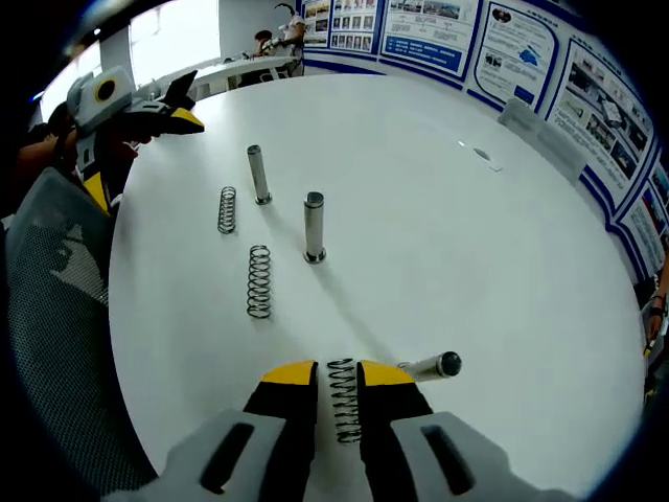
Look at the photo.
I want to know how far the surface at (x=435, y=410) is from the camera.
10.9 cm.
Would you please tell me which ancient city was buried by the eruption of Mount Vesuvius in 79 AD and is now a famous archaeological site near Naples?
The city was Pompeii.
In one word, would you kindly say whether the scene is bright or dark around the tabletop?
Bright
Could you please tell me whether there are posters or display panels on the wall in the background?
Yes, there are several blue-and-white panels on the wall.
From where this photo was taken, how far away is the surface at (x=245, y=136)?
28.1 cm.
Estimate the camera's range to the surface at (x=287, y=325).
13.7 cm.
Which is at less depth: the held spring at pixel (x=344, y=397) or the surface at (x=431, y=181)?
The held spring at pixel (x=344, y=397).
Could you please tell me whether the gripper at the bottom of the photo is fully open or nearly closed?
The gripper is nearly closed, with only a narrow gap between its fingertips.
